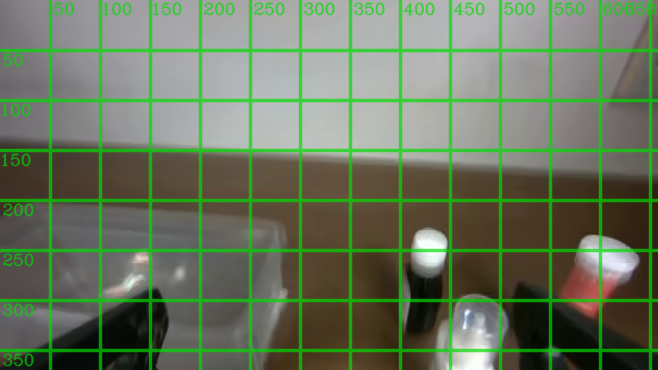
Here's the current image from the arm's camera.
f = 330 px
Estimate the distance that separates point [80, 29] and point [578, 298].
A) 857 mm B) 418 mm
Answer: A
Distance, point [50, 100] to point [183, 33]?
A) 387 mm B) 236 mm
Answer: A
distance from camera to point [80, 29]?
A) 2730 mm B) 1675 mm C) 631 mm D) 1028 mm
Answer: C
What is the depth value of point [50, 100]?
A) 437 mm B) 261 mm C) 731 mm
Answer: C
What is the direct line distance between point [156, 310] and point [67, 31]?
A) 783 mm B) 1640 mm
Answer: A
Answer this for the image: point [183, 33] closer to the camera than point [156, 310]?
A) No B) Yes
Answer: A
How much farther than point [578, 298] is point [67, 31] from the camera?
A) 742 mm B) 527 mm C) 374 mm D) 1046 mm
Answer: C
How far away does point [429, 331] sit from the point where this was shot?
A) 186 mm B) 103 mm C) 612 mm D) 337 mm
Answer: D
